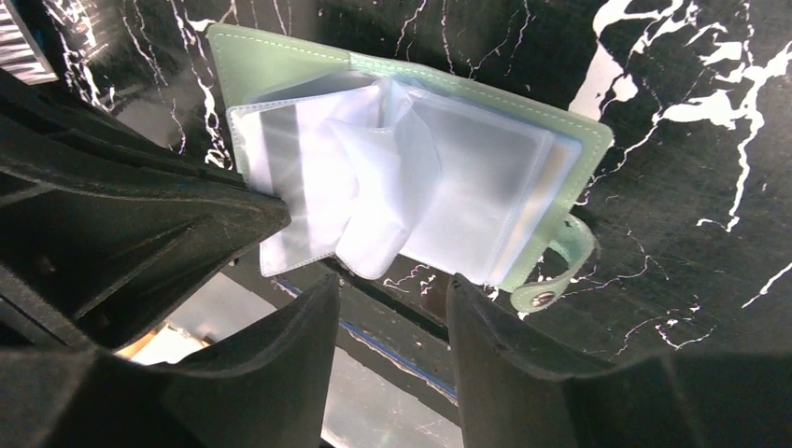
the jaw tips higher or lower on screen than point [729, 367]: Higher.
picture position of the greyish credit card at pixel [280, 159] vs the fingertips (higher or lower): Higher.
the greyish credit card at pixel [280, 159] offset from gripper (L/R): Left: 1.7 inches.
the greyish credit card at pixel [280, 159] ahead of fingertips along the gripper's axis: 1.6 inches.
